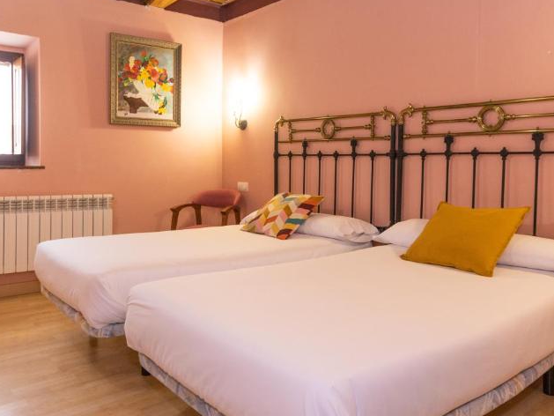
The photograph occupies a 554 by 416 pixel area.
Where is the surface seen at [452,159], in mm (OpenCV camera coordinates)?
(1131, -316, 3090)

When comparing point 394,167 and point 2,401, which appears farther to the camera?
point 394,167

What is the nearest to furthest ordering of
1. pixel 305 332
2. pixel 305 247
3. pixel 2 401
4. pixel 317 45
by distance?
pixel 305 332
pixel 2 401
pixel 305 247
pixel 317 45

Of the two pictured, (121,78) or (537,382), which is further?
(121,78)

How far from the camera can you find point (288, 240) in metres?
3.33

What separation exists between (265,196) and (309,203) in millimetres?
1064

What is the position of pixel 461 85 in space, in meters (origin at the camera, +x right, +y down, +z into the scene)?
(1.16, -0.77, 2.98)

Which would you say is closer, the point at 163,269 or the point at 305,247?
the point at 163,269

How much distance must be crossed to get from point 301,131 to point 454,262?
6.83 ft

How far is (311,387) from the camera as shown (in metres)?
1.25

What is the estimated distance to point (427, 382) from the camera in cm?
140

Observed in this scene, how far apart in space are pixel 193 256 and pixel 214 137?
8.29 ft

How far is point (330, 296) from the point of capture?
1.93 m

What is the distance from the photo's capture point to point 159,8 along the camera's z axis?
15.1ft

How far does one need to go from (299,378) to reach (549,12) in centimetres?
245

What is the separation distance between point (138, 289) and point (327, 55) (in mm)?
2551

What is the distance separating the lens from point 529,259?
2.36 metres

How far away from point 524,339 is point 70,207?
3613 mm

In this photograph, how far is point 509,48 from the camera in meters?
2.75

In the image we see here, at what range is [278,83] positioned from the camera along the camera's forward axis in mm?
4362

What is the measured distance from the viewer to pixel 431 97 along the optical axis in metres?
3.15

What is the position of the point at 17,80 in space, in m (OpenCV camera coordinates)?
(-2.26, -1.11, 4.32)

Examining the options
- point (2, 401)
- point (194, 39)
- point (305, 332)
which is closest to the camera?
point (305, 332)
